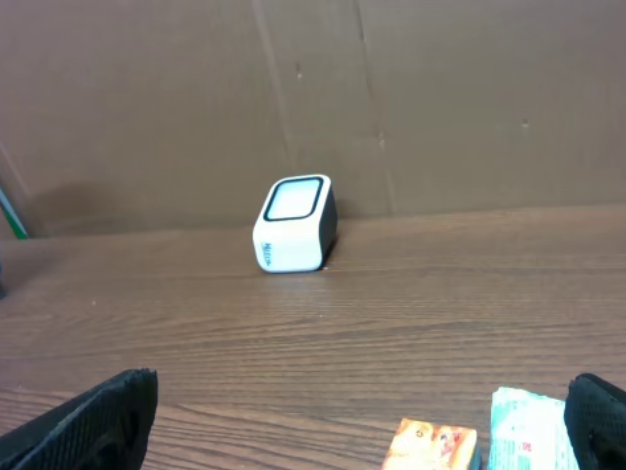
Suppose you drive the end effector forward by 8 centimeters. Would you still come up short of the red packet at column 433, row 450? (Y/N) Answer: Y.
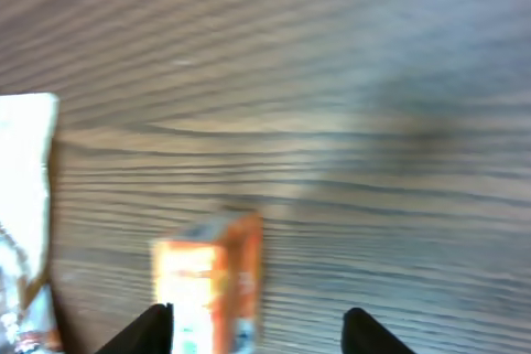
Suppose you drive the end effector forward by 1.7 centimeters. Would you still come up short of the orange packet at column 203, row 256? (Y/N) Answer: Y.
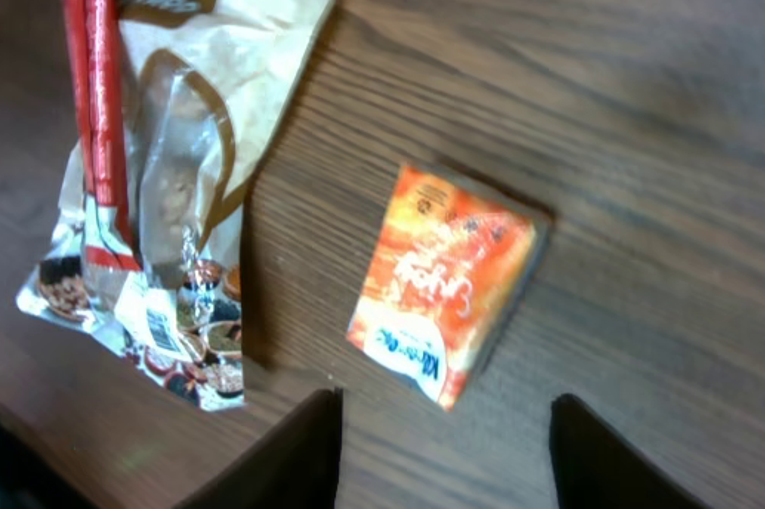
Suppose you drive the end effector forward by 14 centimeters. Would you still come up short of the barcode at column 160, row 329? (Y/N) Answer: N.
